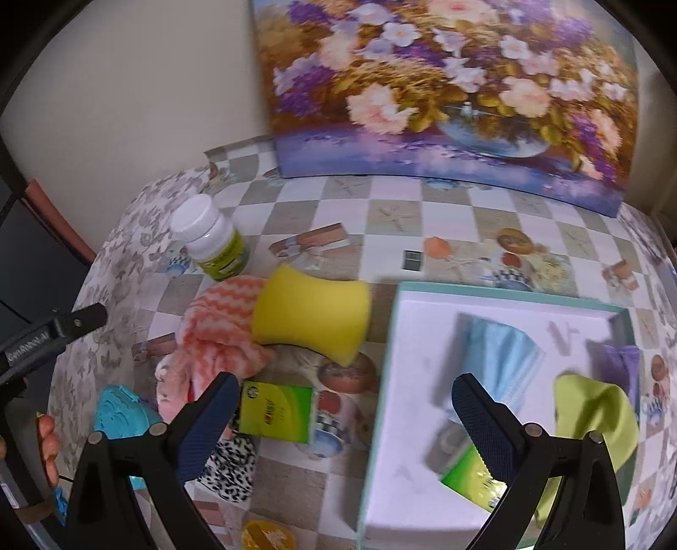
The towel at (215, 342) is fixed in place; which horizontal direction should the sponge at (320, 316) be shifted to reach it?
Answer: Left.
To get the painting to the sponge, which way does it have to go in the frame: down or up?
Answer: Down.
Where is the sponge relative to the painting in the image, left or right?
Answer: Left.
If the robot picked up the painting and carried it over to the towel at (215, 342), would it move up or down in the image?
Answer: Down.
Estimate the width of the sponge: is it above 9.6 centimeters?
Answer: No.
